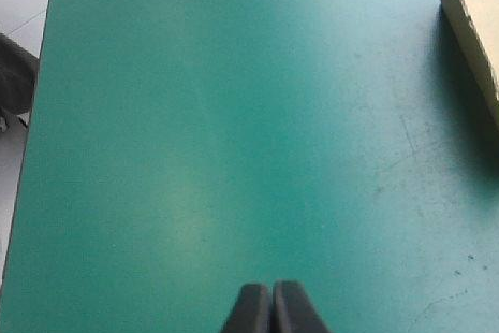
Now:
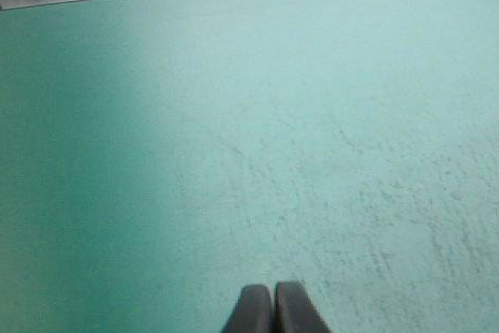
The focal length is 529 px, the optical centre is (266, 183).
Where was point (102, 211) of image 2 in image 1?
[320, 125]
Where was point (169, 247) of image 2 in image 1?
[390, 158]
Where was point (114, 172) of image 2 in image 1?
[328, 86]
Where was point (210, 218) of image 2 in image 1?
[433, 127]
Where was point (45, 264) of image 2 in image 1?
[273, 177]
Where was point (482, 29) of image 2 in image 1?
out of view
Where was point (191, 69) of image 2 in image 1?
out of view
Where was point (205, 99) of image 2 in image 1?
[419, 0]
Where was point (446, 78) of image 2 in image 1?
out of view
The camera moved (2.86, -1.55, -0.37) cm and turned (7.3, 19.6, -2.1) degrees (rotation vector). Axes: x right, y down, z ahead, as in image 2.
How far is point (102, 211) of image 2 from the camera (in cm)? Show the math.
Same point in image 1: (320, 125)
Lens distortion: small
Without the rotation = (320, 125) rotated by (-7.3, -19.6, 2.1) degrees = (137, 191)
Disparity in x = 137 - 102 = 35 px
Pixels from centre = 137 - 266 = -129 px
Depth = (focal length · move right - pixels from centre · move ahead) / disparity = (529 · 2.86 - (-129) · (-0.37)) / 35 = (1512.94 - 47.73) / 35 = 1465.21 / 35 = 41.9 cm
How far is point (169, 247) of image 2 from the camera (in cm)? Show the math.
Same point in image 1: (390, 158)
Lens distortion: small
Without the rotation = (390, 158) rotated by (-7.3, -19.6, 2.1) degrees = (206, 227)
Disparity in x = 206 - 169 = 37 px
Pixels from centre = 206 - 266 = -60 px
Depth = (focal length · move right - pixels from centre · move ahead) / disparity = (529 · 2.86 - (-60) · (-0.37)) / 37 = (1512.94 - 22.2) / 37 = 1490.74 / 37 = 40.3 cm
